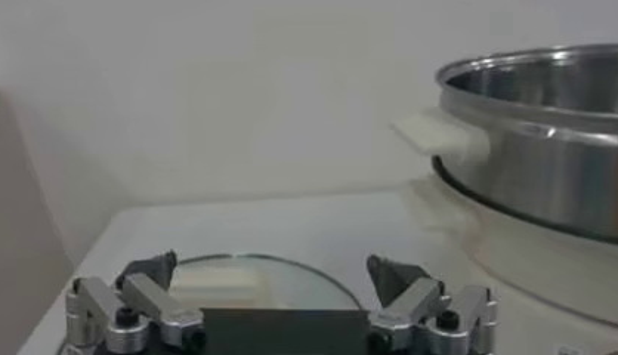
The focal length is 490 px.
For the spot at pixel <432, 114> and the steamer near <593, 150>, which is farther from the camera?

The spot at pixel <432, 114> sits farther back.

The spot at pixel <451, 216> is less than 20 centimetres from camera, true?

No

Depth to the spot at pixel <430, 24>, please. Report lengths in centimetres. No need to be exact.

66 centimetres or so.

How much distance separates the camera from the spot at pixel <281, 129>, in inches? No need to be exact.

Close to 27 inches.

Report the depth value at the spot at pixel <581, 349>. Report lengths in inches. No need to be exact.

Approximately 13 inches.

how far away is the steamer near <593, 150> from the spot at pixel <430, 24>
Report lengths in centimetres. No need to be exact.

Looks like 42 centimetres.

